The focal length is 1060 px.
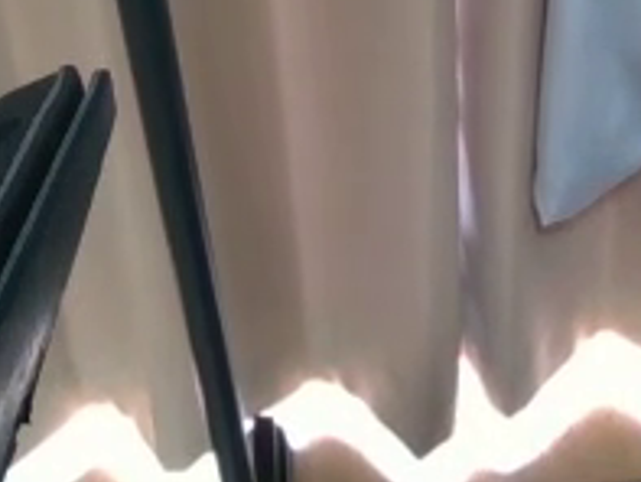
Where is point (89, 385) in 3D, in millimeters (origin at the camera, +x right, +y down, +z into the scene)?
(-190, 119, 928)

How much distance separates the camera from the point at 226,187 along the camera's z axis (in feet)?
2.560

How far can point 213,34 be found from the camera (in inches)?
27.24

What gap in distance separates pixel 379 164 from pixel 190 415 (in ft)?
0.961

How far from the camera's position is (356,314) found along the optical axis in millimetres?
871

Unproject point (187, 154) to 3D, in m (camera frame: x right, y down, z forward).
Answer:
(-0.063, -0.043, 0.526)

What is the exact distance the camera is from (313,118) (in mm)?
756

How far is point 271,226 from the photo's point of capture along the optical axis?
2.713ft

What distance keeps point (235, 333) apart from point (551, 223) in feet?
0.903

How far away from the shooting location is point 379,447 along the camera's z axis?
0.912 metres

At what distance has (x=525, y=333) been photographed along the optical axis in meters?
0.857

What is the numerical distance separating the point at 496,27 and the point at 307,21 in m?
0.127

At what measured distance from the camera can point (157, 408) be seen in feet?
2.937

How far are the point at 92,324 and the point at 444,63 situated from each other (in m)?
0.370

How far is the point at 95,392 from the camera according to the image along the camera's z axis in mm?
930

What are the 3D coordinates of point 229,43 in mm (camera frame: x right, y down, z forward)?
(-59, -131, 705)

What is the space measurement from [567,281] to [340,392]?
0.228 metres

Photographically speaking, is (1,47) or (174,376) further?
(174,376)

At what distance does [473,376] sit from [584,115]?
303 millimetres
